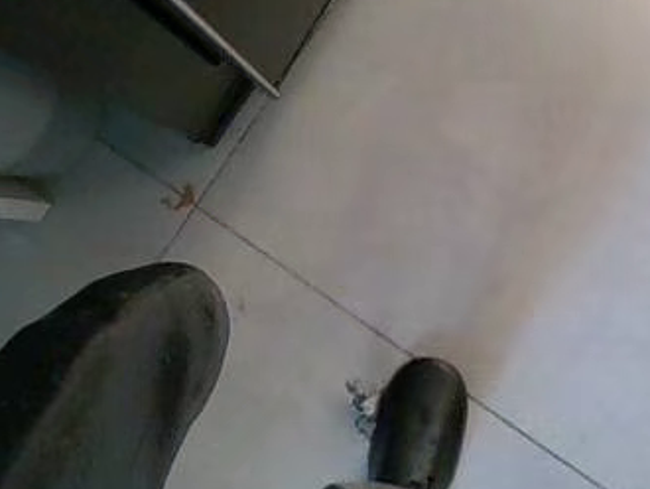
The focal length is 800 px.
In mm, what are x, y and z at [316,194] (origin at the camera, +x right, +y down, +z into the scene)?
(-6, -44, 690)

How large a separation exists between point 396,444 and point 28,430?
56.6 cm

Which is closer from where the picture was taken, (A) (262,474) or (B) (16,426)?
(B) (16,426)

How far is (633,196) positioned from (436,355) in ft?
0.702

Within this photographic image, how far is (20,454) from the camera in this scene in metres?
0.064

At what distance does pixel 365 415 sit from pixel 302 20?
0.329 metres

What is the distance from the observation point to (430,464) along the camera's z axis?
0.598m

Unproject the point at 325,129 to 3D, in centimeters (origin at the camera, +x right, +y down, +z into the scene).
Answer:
(0.2, -10.0, 68.7)

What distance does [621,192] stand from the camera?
0.644 meters

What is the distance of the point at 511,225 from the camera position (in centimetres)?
66.0

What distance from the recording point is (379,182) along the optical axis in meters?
0.680

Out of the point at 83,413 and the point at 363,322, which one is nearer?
the point at 83,413

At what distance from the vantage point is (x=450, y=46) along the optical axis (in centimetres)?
66.9

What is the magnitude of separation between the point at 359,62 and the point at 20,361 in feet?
2.076

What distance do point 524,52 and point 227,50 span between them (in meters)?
0.280

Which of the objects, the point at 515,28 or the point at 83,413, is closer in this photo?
the point at 83,413

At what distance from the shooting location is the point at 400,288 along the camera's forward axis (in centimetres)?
67.4

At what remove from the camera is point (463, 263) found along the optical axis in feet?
2.187

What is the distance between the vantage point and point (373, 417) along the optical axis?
0.676 m

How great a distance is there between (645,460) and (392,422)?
0.217 metres

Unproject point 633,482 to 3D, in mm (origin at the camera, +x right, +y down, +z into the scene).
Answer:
(257, 198, 642)
